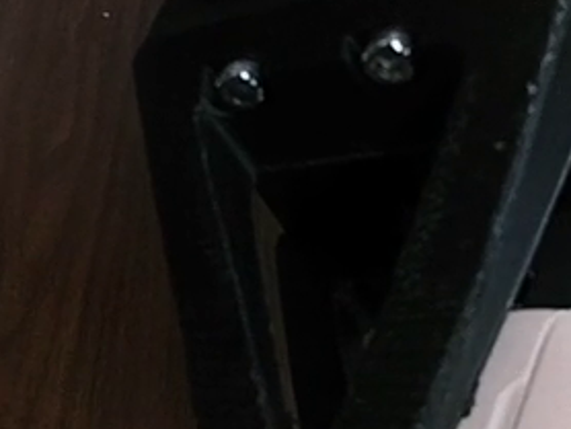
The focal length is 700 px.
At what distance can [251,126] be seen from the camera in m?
0.10

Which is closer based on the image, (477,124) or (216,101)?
(477,124)

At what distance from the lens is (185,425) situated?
36.8 centimetres

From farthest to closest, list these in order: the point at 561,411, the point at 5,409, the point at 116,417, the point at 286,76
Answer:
the point at 116,417
the point at 5,409
the point at 286,76
the point at 561,411

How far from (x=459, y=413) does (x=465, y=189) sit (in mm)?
25

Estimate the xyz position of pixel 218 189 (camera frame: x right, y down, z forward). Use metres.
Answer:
(-0.009, -0.003, 0.095)

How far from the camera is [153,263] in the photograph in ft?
1.29

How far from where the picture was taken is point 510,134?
75mm

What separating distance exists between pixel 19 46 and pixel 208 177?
1.095 feet

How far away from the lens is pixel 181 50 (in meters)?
0.10

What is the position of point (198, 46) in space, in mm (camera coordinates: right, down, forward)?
(-13, -24, 100)

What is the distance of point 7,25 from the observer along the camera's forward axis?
379 millimetres

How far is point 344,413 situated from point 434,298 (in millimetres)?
16

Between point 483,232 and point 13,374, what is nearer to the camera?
point 483,232

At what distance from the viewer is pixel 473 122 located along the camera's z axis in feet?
0.26

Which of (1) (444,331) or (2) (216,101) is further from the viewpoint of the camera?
(2) (216,101)

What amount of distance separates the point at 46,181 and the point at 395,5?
0.31 m

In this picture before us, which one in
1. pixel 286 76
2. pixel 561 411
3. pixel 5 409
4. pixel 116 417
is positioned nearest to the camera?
pixel 561 411

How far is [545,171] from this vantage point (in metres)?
0.08

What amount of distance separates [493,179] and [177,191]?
44 mm

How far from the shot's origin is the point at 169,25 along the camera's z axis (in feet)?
0.34

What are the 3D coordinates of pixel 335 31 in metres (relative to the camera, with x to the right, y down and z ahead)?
(0.006, -0.024, 0.090)
